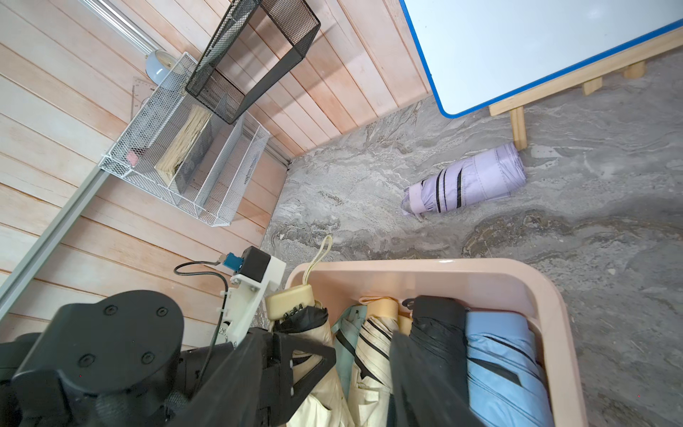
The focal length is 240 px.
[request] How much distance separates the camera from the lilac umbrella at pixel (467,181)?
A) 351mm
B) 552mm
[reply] A
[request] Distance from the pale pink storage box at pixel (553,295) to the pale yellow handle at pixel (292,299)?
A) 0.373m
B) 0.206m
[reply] B
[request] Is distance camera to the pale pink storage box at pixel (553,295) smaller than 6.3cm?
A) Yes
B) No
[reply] B
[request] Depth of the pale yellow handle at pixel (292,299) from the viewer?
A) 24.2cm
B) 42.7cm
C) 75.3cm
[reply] A
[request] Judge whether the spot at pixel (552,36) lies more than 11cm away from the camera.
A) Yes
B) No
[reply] A
